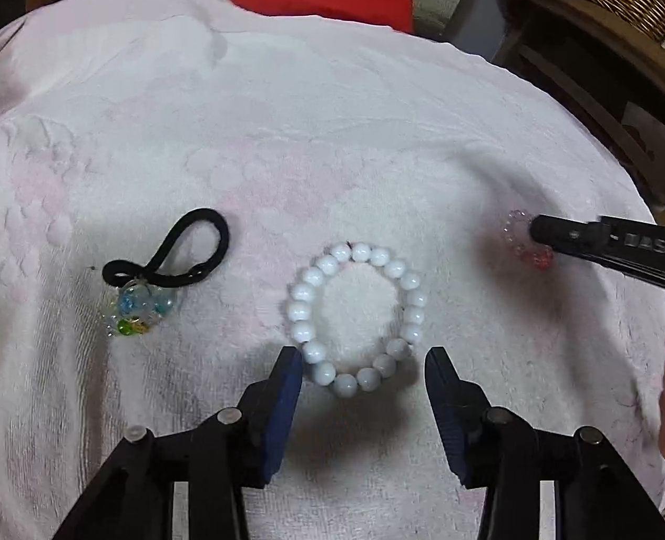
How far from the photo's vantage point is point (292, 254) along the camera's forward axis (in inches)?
6.08

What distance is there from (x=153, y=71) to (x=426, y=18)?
834 millimetres

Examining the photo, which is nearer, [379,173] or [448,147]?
[379,173]

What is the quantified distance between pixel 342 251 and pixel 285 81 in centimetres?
18.4

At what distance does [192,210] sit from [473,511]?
0.638 feet

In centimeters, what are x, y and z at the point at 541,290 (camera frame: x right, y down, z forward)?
(13.0, 1.3, 17.1)

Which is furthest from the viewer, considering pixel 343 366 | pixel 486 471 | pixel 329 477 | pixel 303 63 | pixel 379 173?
pixel 303 63

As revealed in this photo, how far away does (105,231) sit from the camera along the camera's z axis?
145 mm

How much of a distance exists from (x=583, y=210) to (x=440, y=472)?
28.0 cm

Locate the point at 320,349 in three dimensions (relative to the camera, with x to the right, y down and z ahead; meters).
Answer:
(-0.005, 0.033, 0.131)

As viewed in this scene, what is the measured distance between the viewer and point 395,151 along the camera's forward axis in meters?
0.204

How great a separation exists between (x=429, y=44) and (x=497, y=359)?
51.8cm

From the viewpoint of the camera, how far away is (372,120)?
8.85 inches

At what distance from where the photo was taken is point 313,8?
475 millimetres

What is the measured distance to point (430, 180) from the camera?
195 millimetres

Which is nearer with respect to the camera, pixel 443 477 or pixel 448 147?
pixel 443 477

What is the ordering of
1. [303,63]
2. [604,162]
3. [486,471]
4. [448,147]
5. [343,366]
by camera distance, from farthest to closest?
[604,162] > [303,63] > [448,147] > [343,366] > [486,471]

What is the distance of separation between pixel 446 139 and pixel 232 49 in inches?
9.84

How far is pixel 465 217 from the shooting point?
0.186m

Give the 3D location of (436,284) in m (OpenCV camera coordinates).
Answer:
(0.052, 0.007, 0.157)

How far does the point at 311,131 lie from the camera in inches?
7.97

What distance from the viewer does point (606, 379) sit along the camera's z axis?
0.479 feet

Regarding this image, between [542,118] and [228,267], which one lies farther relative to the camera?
[542,118]
